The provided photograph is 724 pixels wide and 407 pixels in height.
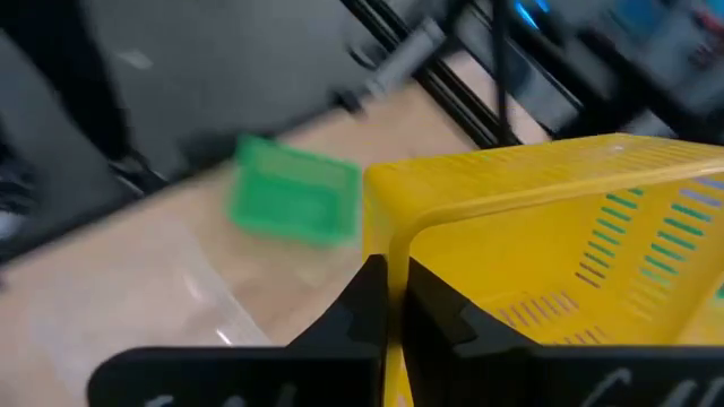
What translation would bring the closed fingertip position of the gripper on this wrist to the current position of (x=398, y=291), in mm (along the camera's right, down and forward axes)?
(-1, 2, -21)

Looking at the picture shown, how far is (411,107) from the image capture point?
26.09 inches

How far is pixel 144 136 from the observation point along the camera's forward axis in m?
1.347

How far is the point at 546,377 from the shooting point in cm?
3.5

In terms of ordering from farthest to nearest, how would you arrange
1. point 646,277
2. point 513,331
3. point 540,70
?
point 540,70, point 646,277, point 513,331

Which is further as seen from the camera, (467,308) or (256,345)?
(256,345)

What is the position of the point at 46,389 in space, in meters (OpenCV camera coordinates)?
(-0.283, 0.167, 0.330)

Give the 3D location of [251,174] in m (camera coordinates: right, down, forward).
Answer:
(-0.141, -0.042, 0.484)

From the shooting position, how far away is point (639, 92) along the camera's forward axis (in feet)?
2.557

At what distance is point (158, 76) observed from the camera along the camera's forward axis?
148.1 centimetres

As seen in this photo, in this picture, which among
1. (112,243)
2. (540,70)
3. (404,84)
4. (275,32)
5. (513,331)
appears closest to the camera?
(513,331)

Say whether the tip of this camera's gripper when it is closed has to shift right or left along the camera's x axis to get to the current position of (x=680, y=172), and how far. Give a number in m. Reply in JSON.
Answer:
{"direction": "right", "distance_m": 0.079}

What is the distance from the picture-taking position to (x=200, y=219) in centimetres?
44.6

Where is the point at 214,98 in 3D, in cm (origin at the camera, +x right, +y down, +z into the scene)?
(-60.0, -44.9, 152.2)

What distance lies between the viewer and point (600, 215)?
17.0cm

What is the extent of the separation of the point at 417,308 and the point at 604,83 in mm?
954

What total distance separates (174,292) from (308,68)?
1.588m

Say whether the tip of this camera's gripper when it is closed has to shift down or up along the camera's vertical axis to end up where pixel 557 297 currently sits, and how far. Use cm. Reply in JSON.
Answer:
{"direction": "down", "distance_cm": 2.6}

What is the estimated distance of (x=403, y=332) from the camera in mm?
89

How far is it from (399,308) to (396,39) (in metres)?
0.715

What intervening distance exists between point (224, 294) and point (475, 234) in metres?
0.339

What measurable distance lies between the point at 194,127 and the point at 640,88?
1.410 m

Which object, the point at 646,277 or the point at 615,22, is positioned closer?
the point at 646,277

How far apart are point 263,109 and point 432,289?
1622 millimetres

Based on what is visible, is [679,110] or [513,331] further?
[679,110]

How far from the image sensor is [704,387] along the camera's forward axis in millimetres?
35

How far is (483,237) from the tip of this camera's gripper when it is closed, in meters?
0.069
